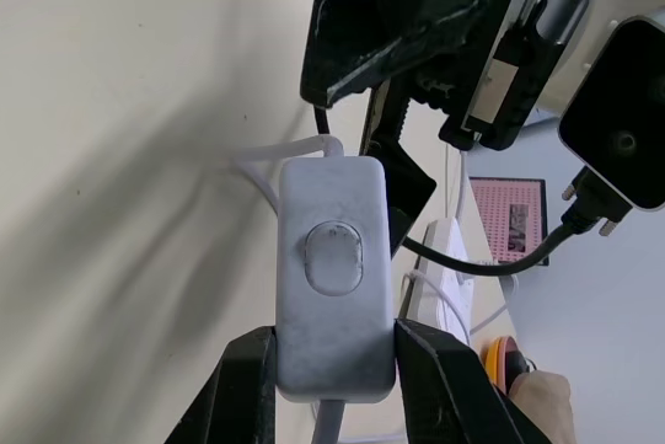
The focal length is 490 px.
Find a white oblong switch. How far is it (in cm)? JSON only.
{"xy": [332, 283], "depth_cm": 9.6}
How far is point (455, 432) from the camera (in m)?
0.07
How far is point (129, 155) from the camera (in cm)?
18.2
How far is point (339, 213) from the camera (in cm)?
10.2
